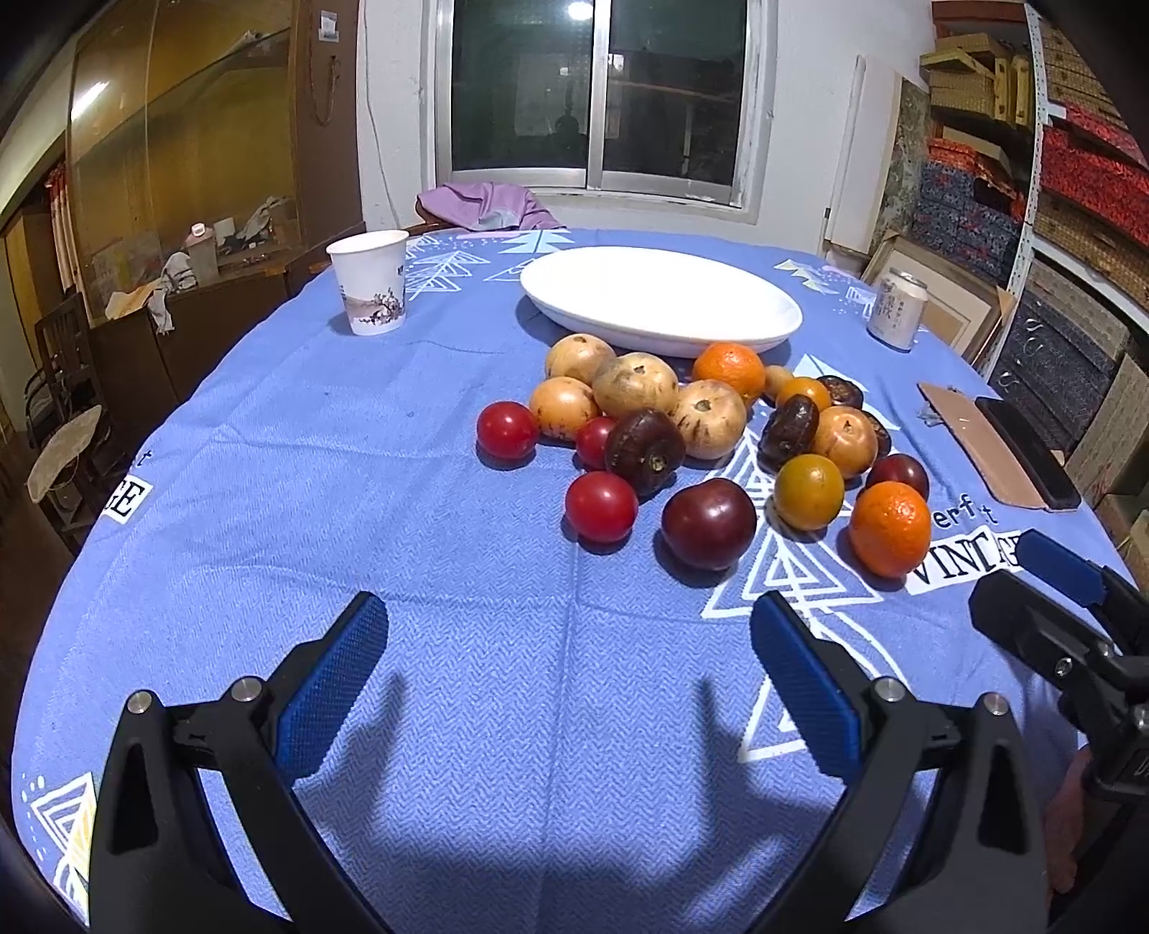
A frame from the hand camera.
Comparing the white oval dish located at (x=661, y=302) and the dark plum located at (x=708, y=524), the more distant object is the white oval dish.
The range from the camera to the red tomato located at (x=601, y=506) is 7 inches.
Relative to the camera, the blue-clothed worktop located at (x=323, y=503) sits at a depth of 8 inches.
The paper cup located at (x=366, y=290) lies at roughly 13 inches from the camera.
